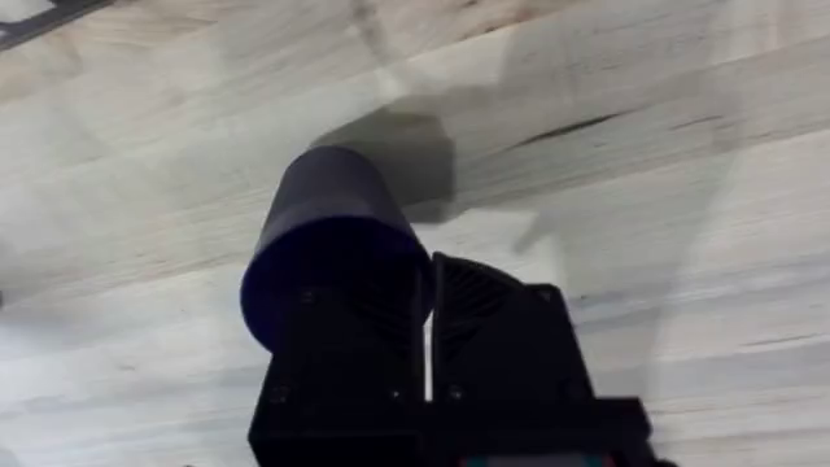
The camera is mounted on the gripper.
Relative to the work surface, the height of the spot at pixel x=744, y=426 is 0.0 centimeters.
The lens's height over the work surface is 24.7 centimeters.
